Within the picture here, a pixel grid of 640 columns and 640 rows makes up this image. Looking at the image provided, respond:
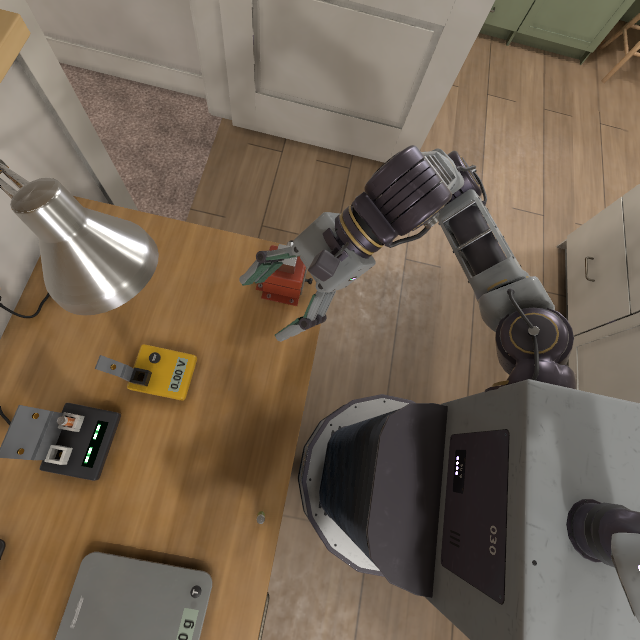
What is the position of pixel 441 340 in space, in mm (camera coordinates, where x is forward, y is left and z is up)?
(1863, -565, -95)

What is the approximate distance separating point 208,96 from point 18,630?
2099 mm

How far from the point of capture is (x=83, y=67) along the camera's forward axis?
208.5 cm

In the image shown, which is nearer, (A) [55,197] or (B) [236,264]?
(A) [55,197]

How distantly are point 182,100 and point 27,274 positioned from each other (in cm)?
168.0

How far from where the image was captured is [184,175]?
6.459 ft

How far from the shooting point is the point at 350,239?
1.522 feet

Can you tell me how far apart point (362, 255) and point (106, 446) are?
22.99 inches

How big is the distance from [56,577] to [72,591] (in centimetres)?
4.3

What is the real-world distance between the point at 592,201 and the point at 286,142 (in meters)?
1.724

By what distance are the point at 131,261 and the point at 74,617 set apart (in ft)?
1.961

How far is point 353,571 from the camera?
152.3cm

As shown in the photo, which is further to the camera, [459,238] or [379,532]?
[459,238]

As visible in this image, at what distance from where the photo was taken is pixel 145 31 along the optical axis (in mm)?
1843

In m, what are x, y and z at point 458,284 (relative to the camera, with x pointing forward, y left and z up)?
(1.967, -0.680, 0.174)

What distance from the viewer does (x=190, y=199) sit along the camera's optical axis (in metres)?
1.932

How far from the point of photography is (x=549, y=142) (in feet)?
7.661

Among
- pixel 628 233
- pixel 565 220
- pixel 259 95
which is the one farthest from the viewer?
pixel 565 220

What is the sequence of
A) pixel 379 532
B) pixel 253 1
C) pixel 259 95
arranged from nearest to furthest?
pixel 379 532 → pixel 253 1 → pixel 259 95

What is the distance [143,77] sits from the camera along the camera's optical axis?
207.3 centimetres

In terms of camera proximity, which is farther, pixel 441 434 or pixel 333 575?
pixel 333 575

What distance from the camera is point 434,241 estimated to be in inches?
79.81

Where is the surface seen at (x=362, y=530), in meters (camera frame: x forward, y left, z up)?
(0.732, -0.078, -0.385)
